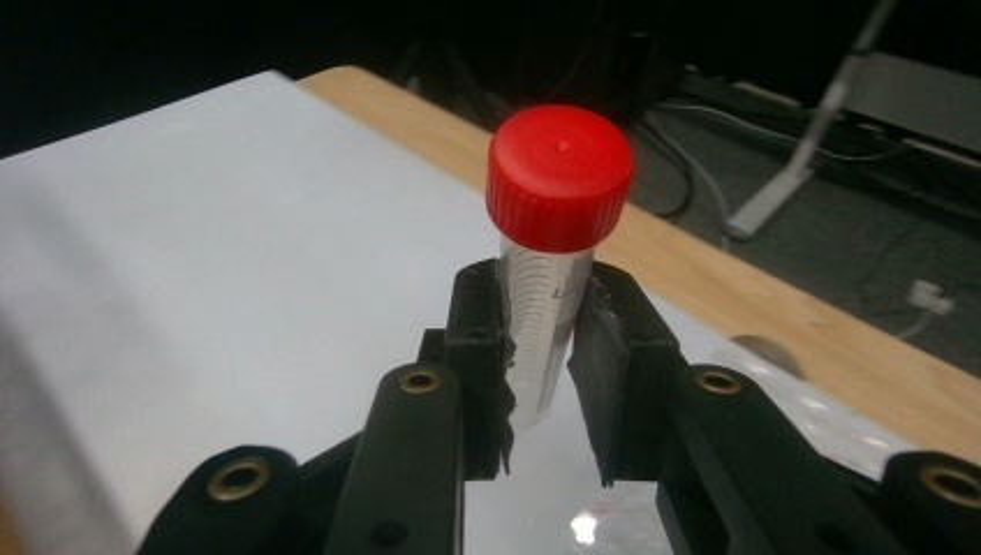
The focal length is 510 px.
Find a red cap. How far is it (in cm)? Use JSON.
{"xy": [561, 172], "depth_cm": 5.6}
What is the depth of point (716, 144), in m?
1.688
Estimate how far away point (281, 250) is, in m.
0.353
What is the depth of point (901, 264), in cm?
129.5
